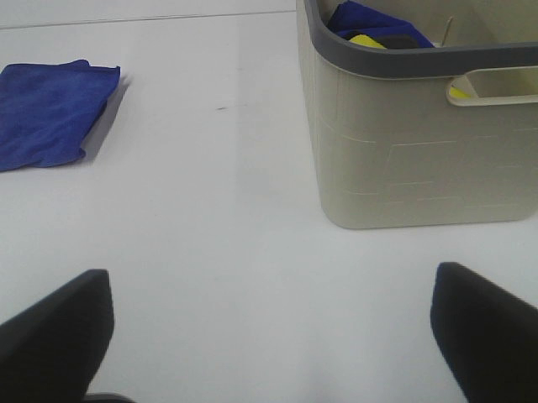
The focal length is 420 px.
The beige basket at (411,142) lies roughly 23.1 cm from the fingertips.
